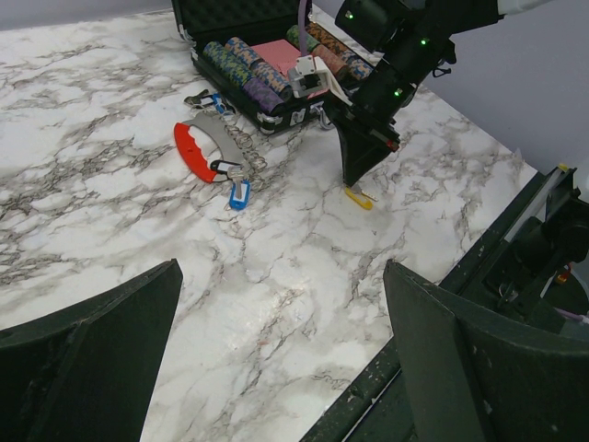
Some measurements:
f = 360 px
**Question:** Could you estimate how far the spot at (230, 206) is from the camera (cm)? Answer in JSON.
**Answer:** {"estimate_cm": 46.4}

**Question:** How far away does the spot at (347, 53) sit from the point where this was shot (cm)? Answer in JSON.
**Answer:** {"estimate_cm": 68.1}

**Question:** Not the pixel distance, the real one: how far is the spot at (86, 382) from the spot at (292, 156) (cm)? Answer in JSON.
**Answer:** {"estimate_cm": 48.7}

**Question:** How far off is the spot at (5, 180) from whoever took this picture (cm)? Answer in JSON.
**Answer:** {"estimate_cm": 40.8}

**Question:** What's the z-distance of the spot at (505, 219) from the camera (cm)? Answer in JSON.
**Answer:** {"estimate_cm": 58.9}

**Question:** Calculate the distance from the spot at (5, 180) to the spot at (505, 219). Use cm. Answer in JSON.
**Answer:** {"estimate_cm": 70.3}

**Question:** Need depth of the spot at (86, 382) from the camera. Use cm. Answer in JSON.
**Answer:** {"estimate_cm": 8.4}

